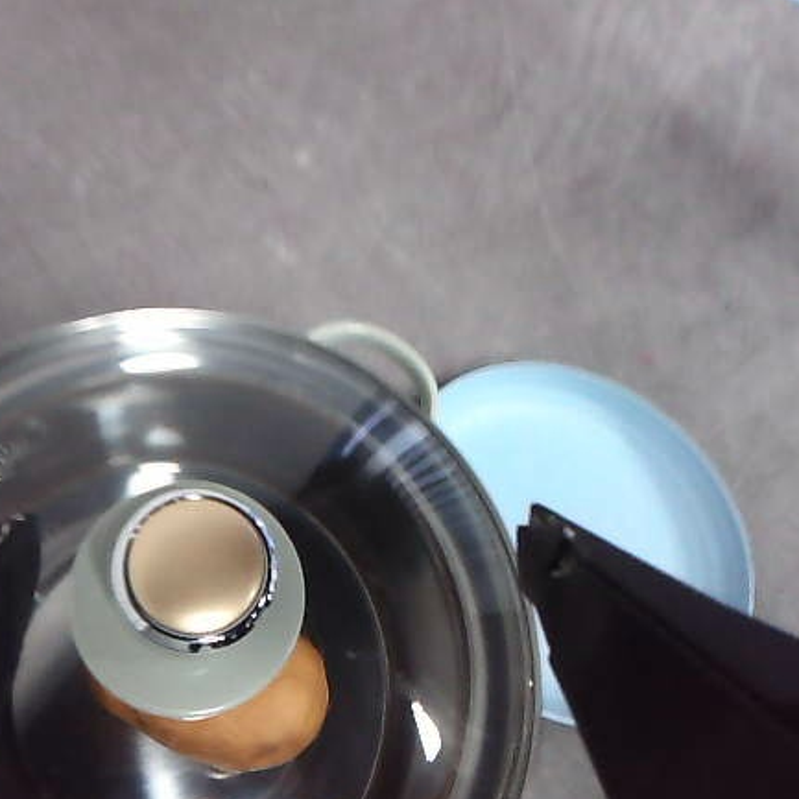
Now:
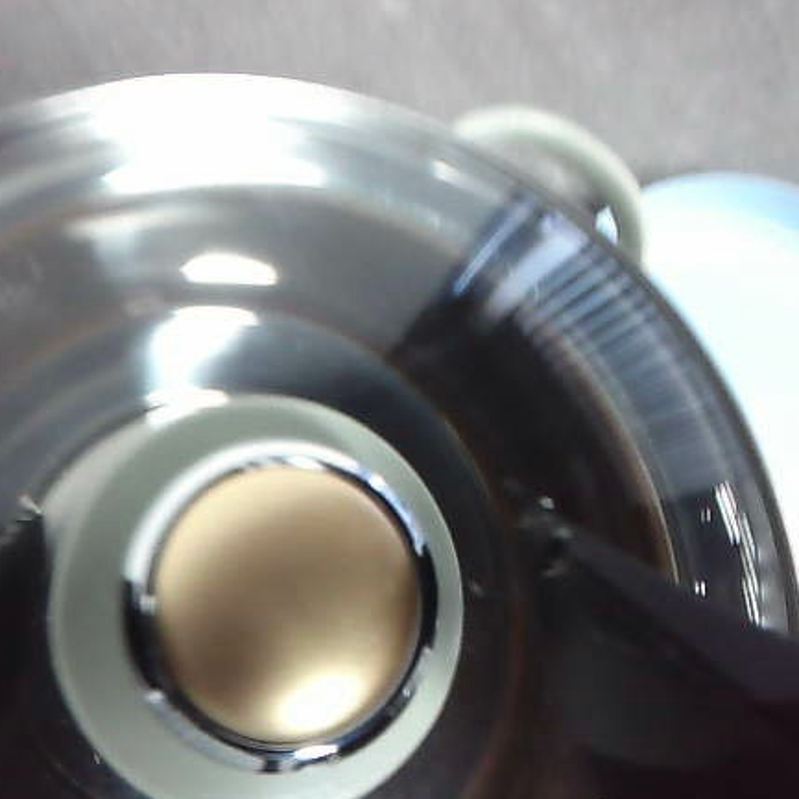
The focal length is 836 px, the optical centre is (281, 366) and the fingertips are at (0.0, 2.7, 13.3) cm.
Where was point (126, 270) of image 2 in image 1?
[108, 433]
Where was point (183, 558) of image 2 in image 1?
[143, 544]
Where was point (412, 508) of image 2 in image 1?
[271, 527]
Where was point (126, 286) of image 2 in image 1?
[107, 446]
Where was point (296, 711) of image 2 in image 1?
[201, 620]
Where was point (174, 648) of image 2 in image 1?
[138, 588]
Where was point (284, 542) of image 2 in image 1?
[195, 536]
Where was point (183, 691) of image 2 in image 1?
[144, 610]
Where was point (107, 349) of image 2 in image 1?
[94, 491]
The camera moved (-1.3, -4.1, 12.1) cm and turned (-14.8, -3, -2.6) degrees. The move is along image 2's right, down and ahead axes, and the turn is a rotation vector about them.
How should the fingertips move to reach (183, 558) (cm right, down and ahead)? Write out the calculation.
Match in image 1: (143, 544)
Lens distortion: small
Without the rotation = (143, 544) rotated by (14.8, 3, 2.6) degrees = (187, 320)
Shift in y = 320 - 558 = -238 px
Pixels from centre = 320 - 366 = -46 px
Depth = (focal length · move down - pixels from centre · move ahead) / shift = (836 · (-4.1) - (-46) · 12.1) / (-238) = (-3427.6 - (-556.6)) / (-238) = -2871 / (-238) = 12.1 cm
Right of the camera = (x - centre x) · depth / focal length = (183 - 281) · 12.1 / 836 = -1.4 cm
Down from the camera = (y - centre y) · depth / focal length = (558 - 366) · 12.1 / 836 = 2.8 cm
Offset = (right, down, depth) - fingertips = (-1.4, 2.8, 12.1) - (0.0, 2.7, 13.3) = (-1.4, 0.1, -1.2) cm
Between the fingers? yes
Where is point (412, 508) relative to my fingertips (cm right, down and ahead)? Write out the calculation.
Match in image 1: (271, 527)
Lens distortion: small
Without the rotation = (271, 527) rotated by (14.8, 3, 2.6) degrees = (313, 309)
Shift in y = 309 - 508 = -199 px
Pixels from centre = 309 - 366 = -57 px
Depth = (focal length · move down - pixels from centre · move ahead) / shift = (836 · (-4.1) - (-57) · 12.1) / (-199) = (-3427.6 - (-689.7)) / (-199) = -2737.9 / (-199) = 13.8 cm
Right of the camera = (x - centre x) · depth / focal length = (412 - 281) · 13.8 / 836 = 2.2 cm
Down from the camera = (y - centre y) · depth / focal length = (508 - 366) · 13.8 / 836 = 2.3 cm
Offset = (right, down, depth) - fingertips = (2.2, 2.3, 13.8) - (0.0, 2.7, 13.3) = (2.2, -0.4, 0.5) cm
Between the fingers? maybe
